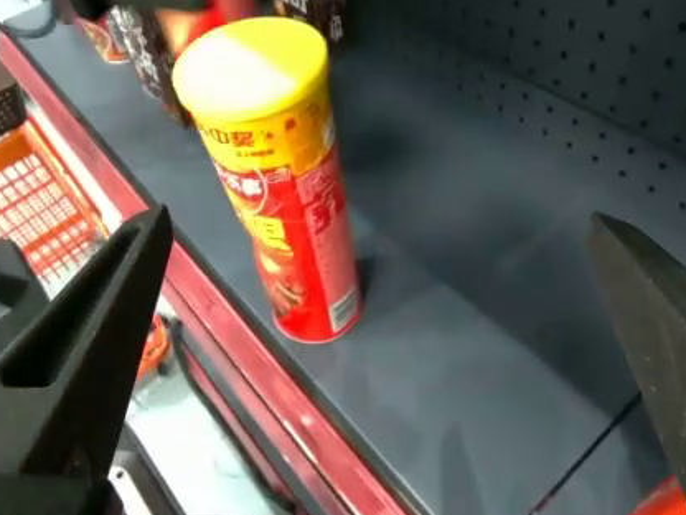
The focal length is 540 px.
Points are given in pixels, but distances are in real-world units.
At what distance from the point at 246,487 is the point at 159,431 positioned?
10.33 inches

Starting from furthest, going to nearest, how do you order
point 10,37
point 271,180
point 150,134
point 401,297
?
point 10,37 → point 150,134 → point 401,297 → point 271,180

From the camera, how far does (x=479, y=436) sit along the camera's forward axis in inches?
13.45

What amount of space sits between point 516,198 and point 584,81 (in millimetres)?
103

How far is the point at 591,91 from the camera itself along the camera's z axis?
16.59 inches

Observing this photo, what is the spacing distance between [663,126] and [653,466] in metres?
0.237

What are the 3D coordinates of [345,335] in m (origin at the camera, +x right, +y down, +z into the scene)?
(0.002, 0.055, 0.393)

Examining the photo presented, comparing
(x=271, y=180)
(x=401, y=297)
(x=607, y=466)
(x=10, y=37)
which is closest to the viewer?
(x=271, y=180)

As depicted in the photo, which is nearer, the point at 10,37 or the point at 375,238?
the point at 375,238

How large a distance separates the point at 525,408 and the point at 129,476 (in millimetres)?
333

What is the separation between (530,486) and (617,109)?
283 millimetres

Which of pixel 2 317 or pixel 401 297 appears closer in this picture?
pixel 401 297

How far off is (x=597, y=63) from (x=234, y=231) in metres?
0.314

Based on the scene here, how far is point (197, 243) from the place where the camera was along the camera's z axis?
46.5 centimetres

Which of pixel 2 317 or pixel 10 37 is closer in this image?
pixel 2 317

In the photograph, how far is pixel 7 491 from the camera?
62mm

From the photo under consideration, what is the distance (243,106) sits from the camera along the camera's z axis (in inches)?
8.68

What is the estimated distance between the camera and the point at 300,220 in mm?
282

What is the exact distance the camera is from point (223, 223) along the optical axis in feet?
1.562

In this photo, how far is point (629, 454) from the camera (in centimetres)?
32.6

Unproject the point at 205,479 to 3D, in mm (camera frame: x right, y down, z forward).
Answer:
(-302, 485, 1215)

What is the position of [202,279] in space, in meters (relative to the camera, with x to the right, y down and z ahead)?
(-0.113, 0.017, 0.439)

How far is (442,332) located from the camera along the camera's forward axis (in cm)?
38.6
